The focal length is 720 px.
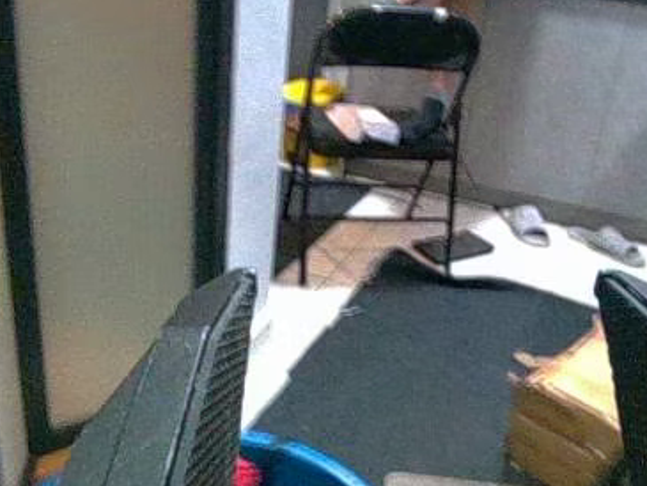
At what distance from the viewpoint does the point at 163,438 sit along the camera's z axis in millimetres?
75

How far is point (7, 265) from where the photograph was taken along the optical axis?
3.483ft

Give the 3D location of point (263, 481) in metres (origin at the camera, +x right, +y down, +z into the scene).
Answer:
(-0.051, 0.202, 0.628)

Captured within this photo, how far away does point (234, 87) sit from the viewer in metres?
1.189

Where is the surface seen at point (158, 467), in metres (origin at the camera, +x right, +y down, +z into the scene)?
(-0.016, 0.022, 0.071)

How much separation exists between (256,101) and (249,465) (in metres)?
0.795

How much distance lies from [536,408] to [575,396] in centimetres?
7.2

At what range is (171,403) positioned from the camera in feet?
0.259

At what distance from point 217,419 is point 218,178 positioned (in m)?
1.166

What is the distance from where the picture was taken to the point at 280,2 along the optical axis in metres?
1.267

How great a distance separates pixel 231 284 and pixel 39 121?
996 millimetres

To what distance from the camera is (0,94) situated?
963 mm

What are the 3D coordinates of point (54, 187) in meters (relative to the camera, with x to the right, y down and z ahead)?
(-0.392, -0.082, 1.063)

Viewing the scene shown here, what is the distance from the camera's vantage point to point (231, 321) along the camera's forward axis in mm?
96

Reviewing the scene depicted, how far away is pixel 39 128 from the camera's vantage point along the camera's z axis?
1.018 m

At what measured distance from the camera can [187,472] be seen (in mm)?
73
